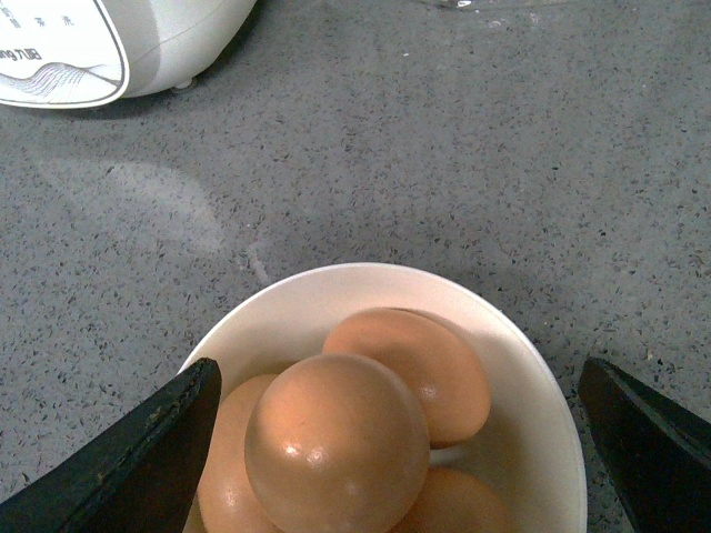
How far off is the white bowl @ x=533, y=422 from whoever took this picture? Give it in cm.
12.0 cm
Depth estimate for the top egg @ x=334, y=445, please. Give it in cm.
8.3 cm
I want to know how far point x=649, y=460 is from the camera. Give it in cm.
8.0 cm
Looking at this photo, what's the depth of point x=90, y=203? Give it in cm.
24.8 cm
distance camera point x=132, y=320
Give it in cm.
20.3 cm
Between point x=339, y=156 and point x=289, y=501, which is at greater depth?
point x=339, y=156
